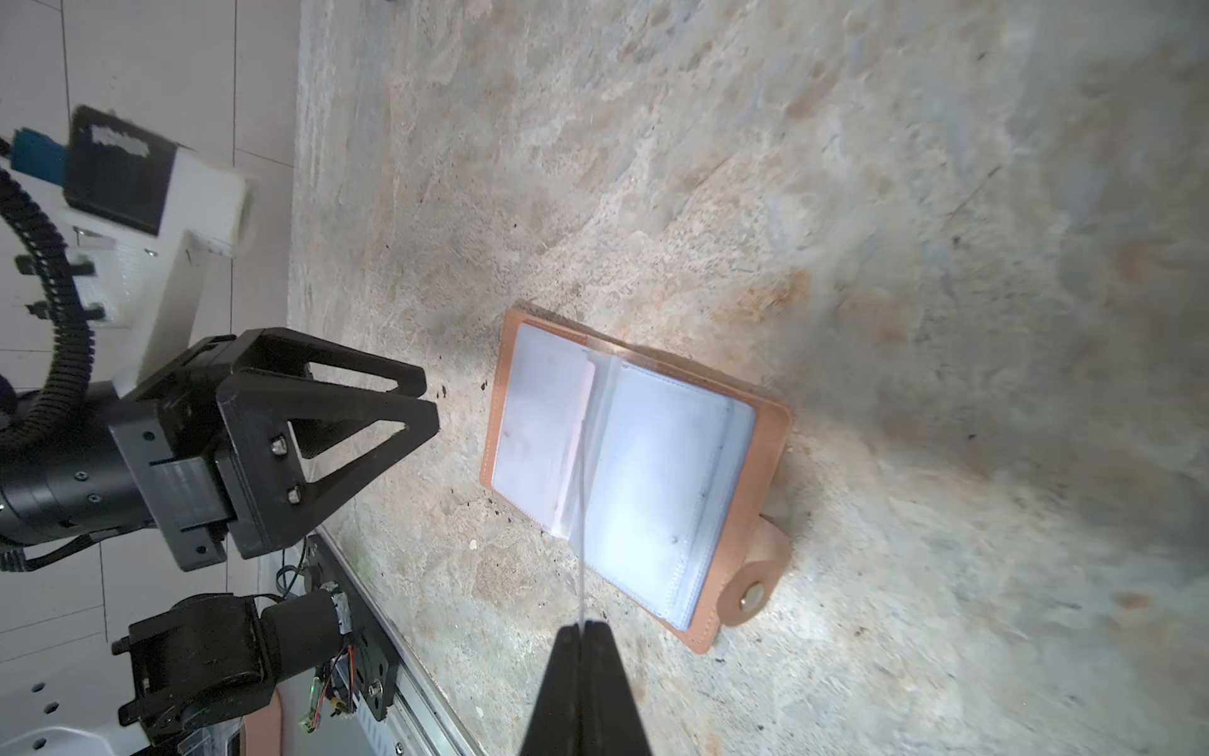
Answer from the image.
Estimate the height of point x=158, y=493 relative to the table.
It's 153 millimeters up.

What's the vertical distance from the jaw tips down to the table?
I'd estimate 101 millimeters.

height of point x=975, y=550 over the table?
Its height is 0 millimeters.

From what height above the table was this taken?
It's 170 millimeters up.

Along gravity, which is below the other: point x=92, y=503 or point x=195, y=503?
Point x=195, y=503 is lower.

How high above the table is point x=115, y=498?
It's 164 millimeters up.

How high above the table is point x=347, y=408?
Its height is 92 millimeters.

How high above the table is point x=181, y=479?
It's 147 millimeters up.

